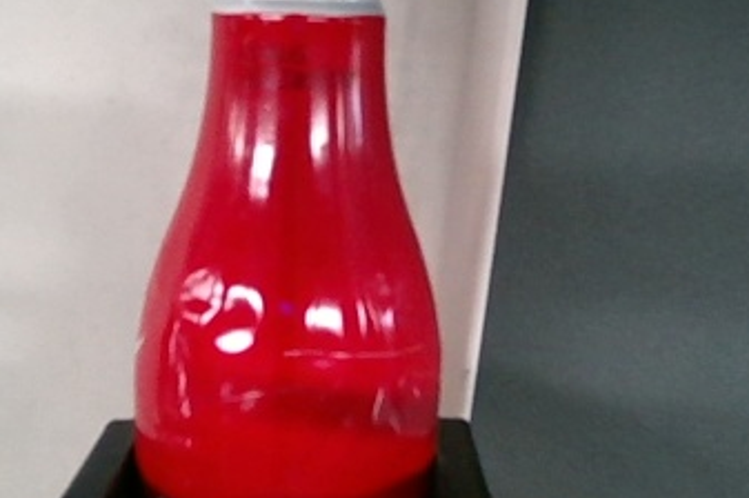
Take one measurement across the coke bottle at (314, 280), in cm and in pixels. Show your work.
Actual size ~ 4.1 cm
Edge pixels: (152, 280), (427, 280)
Size in pixels = 427 - 152 = 275 px
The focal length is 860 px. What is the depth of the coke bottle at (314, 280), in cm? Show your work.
Distance from the camera = focal length * actual size / size in pixels = 860 * 4.1 / 275 = 12.8 cm
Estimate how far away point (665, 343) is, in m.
0.204
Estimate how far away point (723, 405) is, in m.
0.205
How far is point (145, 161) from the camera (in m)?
0.201
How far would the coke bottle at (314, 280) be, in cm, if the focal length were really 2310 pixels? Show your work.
Distance from the camera = focal length * actual size / size in pixels = 2310 * 4.1 / 275 = 34.4 cm
